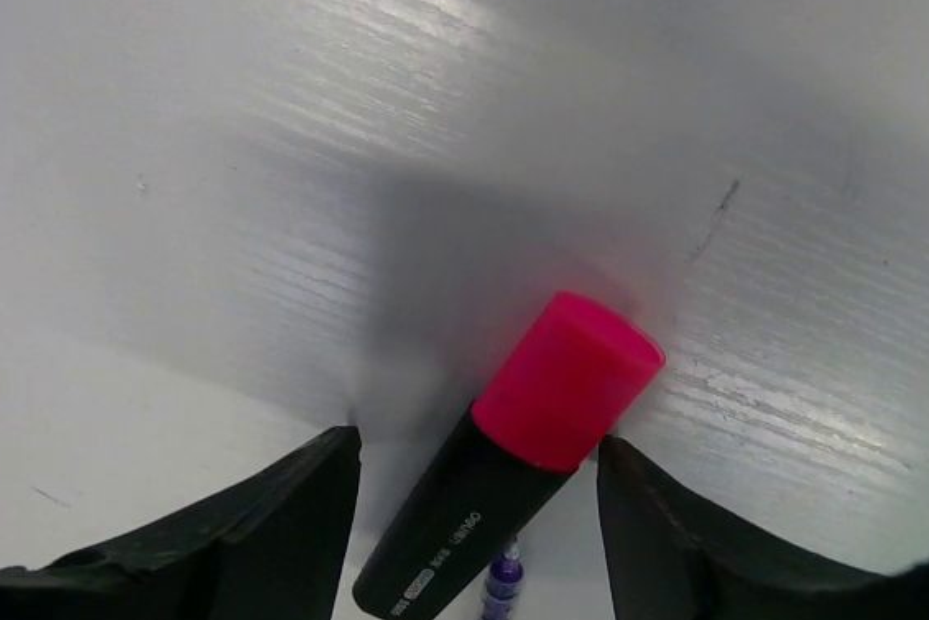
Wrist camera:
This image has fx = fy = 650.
(1) Quick one: lateral offset from the jaws to the pink cap at pixel (566, 375) in millimeters? A rough figure will do.
Solution: 19 mm right
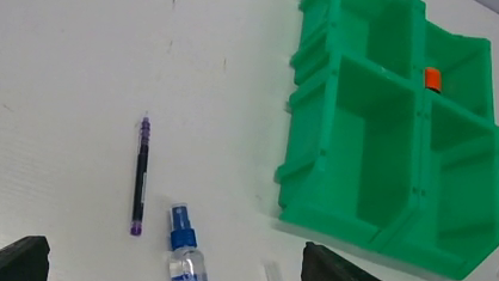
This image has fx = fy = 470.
(2) Quick one: lateral offset from the jaws to the pen in millimeters? A rough figure will do.
Solution: 42 mm left
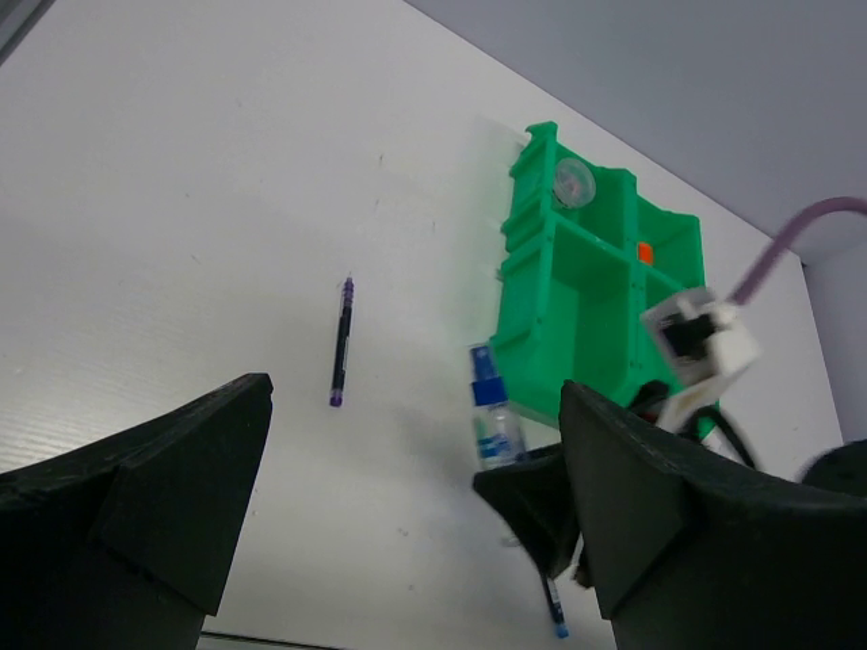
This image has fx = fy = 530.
(3) Quick one: lateral offset from the jaws to the green tray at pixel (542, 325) in millimeters? A rough figure will do.
Solution: 98 mm right
